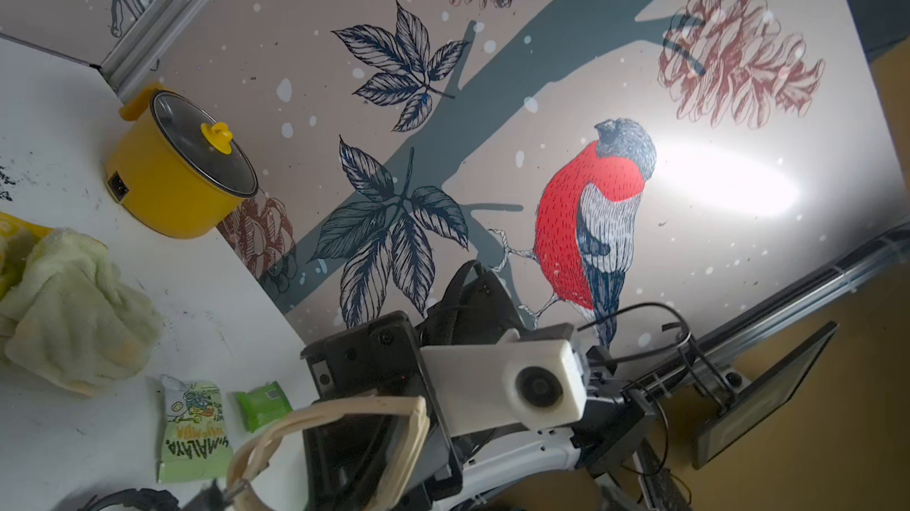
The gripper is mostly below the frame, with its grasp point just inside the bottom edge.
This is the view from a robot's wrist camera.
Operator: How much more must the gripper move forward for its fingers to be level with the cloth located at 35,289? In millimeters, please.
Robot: 220 millimeters
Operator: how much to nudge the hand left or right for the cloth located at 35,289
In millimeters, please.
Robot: 307 millimeters to the left
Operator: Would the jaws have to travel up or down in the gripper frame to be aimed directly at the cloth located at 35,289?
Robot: down
